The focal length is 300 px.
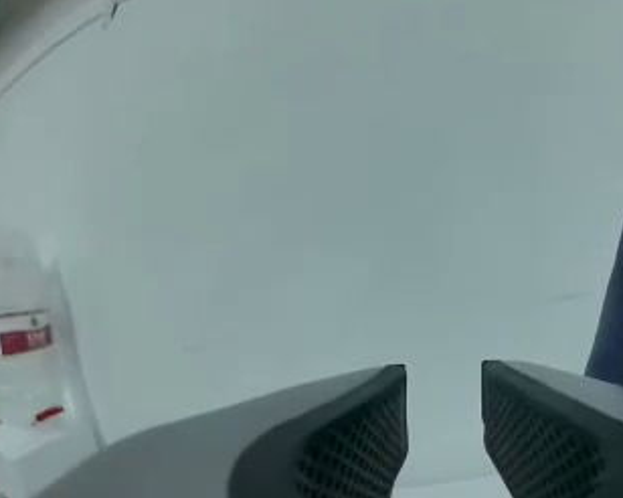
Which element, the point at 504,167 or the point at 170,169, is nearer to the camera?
the point at 504,167

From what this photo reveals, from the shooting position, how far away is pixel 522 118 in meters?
0.456

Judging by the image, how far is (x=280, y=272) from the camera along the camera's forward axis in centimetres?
63.5

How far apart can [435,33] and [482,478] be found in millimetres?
955

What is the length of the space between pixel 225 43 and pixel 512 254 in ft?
2.750

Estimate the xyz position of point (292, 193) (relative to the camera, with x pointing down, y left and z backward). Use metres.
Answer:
(-0.110, 0.041, -0.631)

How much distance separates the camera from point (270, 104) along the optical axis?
2.173 feet

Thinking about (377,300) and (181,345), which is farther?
(181,345)

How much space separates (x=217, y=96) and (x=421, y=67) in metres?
0.479

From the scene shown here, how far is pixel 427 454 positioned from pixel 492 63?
82.1cm

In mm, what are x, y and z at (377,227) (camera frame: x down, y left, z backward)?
(-39, -120, -565)

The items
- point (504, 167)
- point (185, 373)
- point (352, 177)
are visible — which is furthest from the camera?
point (185, 373)

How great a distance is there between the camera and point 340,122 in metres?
0.600

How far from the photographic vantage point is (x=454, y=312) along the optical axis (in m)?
0.505

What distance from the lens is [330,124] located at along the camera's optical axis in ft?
1.993

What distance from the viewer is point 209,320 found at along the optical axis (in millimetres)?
693

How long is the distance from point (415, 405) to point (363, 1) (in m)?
0.899

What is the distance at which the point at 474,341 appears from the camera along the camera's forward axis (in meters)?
0.490

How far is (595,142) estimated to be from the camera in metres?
0.392

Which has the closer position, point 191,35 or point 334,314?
point 334,314

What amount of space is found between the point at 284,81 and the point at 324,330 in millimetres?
535

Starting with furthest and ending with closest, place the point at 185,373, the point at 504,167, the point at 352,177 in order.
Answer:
the point at 185,373
the point at 352,177
the point at 504,167

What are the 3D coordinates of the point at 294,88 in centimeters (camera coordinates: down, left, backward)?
(-34.7, 5.6, -64.4)
